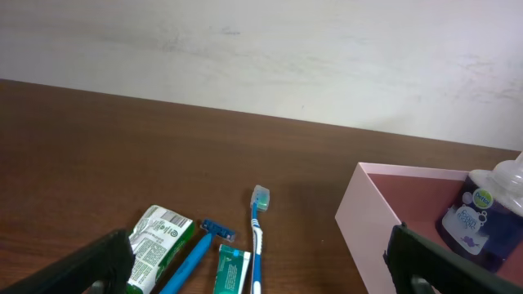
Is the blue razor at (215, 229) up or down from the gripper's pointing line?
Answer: To aim directly at the blue razor at (215, 229), the end effector must shift, in its own frame, down.
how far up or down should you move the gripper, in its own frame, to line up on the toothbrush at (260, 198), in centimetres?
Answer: The TCP, moving up or down in the gripper's frame to center on the toothbrush at (260, 198), needs to go 14.5 cm down.
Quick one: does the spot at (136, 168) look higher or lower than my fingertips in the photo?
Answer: The spot at (136, 168) is higher in the photo.
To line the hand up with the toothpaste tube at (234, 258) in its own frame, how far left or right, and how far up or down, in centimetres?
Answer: It's 2.8 cm to the left and 14.9 cm down.
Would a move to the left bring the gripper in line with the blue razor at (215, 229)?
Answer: yep
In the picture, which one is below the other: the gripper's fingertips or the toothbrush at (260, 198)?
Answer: The gripper's fingertips appear below the toothbrush at (260, 198) in the picture.
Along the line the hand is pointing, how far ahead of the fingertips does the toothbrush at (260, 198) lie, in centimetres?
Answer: The toothbrush at (260, 198): 21.6 cm.
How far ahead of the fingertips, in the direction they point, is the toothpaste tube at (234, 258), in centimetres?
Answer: 12.3 cm more.
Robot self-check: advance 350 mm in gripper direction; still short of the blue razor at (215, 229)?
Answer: nope
